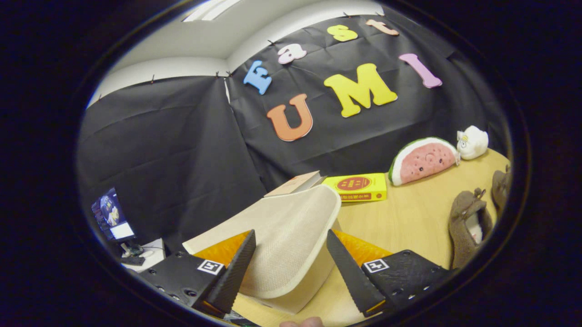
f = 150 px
Query: Camera-to-wooden table at (x=409, y=222) range? Round it. If something is missing from the image, reply 'N/A'.
Result: 24 centimeters.
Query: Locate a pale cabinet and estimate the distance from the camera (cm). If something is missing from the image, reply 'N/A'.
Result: N/A
Query: What distance separates the point at (x=362, y=232) from the camera? Round it.
Result: 31 centimeters.
Query: Camera-to-point at (x=310, y=75) range? Round it.
Result: 78 centimeters.
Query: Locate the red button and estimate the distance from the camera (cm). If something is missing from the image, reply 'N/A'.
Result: N/A
